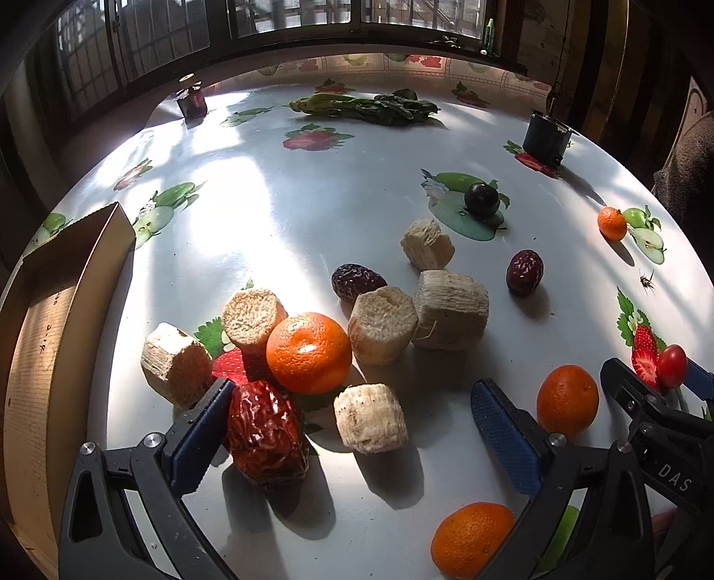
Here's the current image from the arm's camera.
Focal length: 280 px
Would you mind estimating how wide the mandarin is? Tell me briefly. The mandarin is approximately 1.2 in in width.
The pale cut chunk is how far from the camera? Answer in a sentence. The pale cut chunk is at a depth of 3.3 in.
closer to camera: the small dark jar or the red date? Answer in a sentence. Of the red date and the small dark jar, the one nearer the lens is the red date.
